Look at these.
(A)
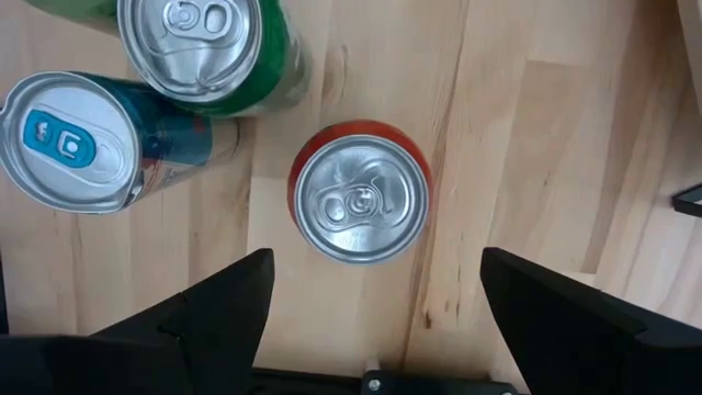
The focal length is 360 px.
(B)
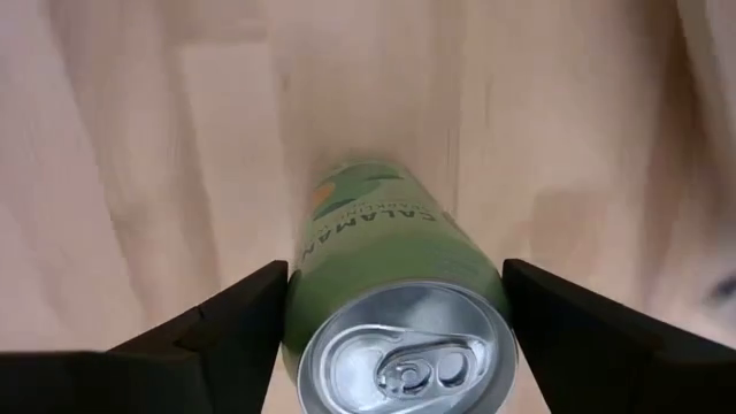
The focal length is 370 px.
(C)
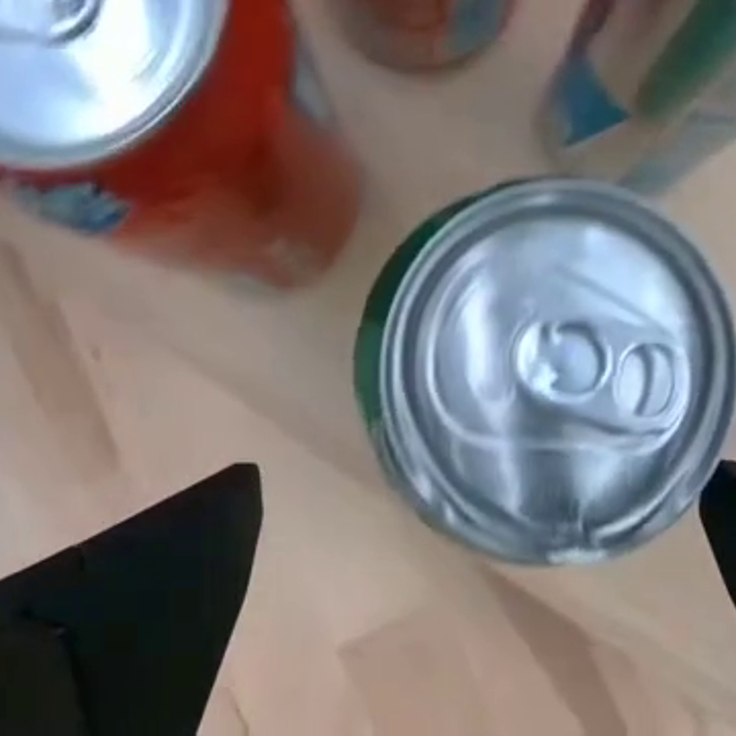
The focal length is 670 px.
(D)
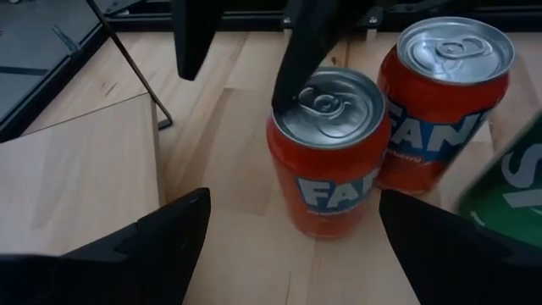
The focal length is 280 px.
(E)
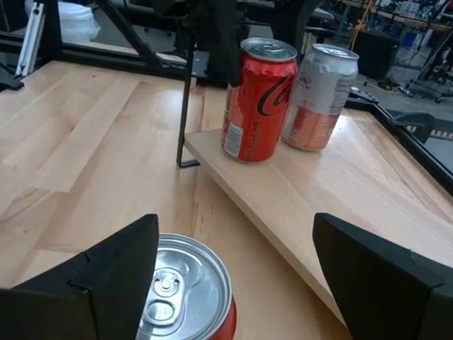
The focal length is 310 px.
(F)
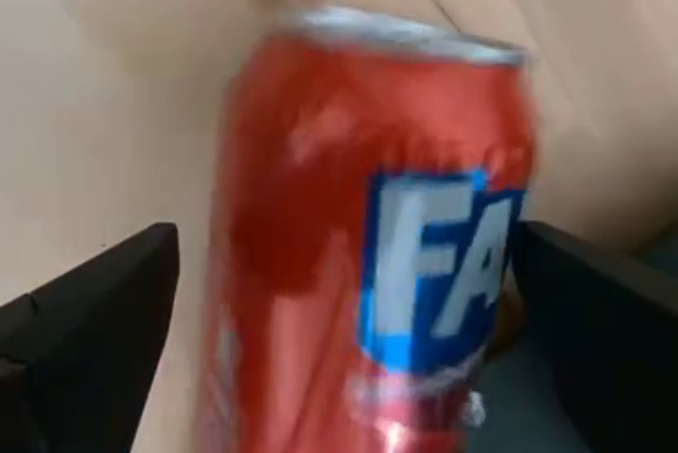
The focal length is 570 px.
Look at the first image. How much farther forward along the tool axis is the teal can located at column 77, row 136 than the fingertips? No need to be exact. ~3 cm
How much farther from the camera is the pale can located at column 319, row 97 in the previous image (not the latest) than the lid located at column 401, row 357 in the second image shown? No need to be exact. 27 cm
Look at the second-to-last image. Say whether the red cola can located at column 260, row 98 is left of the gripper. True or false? false
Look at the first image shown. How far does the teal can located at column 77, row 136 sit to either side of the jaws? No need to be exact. left 11 cm
